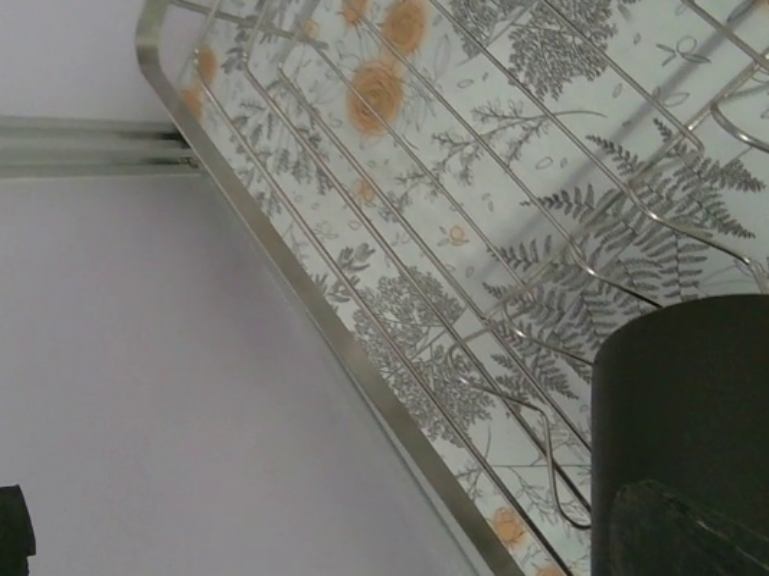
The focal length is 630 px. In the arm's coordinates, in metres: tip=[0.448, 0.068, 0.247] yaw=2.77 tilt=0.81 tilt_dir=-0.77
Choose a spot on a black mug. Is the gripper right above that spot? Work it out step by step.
Black mug: at (753, 396)
Spot straight below the gripper: (626, 352)
Gap right in the image ≈ 0.035 m
Gap up in the image ≈ -0.002 m
Image right, in the arm's axes = (cos(yaw), sin(yaw)) = (cos(2.77), sin(2.77)) = (-0.932, 0.363)
Image up, in the arm's axes = (-sin(yaw), cos(yaw)) = (-0.363, -0.932)
Move = gap right × image right + gap up × image up = 0.035 × (-0.932, 0.363) + (-0.002) × (-0.363, -0.932) = (-0.032, 0.015) m
Target = tip + move = (0.448, 0.068) + (-0.032, 0.015) = (0.416, 0.083) m
Distance to move = √((-0.032)² + 0.015²) = 0.035 m
Lined up (within 0.02 m)? 0.035 ≥ 0.02, so no
